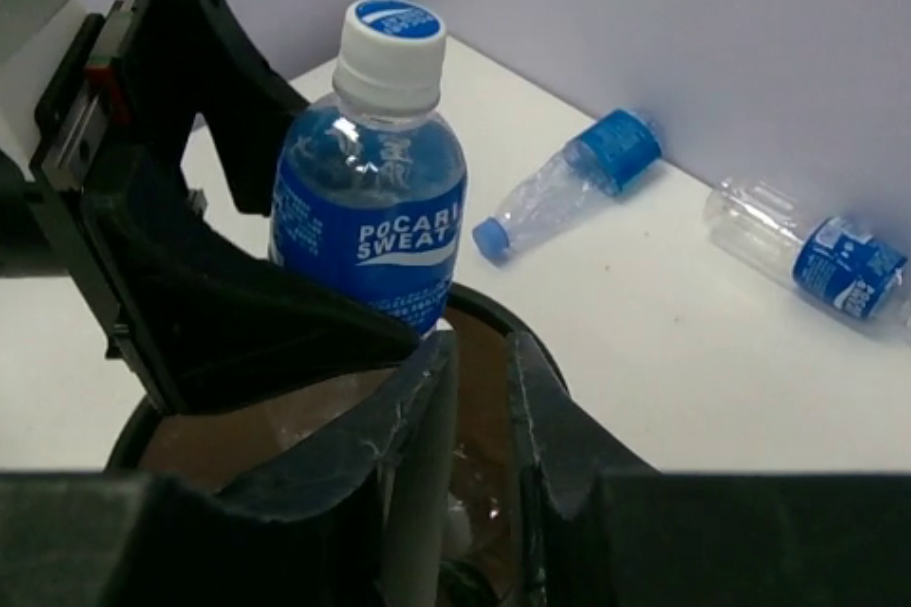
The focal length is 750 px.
Does the blue-labelled bottle at (371, 171) fit in 1 inch of space side to side? Answer: no
What's the biggest dimension of the blue-labelled bottle at (371, 171)? (in inches) Round it. Tell me briefly. Answer: The span of the blue-labelled bottle at (371, 171) along its longest direction is 4 inches.
Let me know the depth of the blue-labelled bottle at (371, 171). (in inches) Round it. Tell me briefly. Answer: Along the camera's viewing axis, the blue-labelled bottle at (371, 171) is 9 inches out.
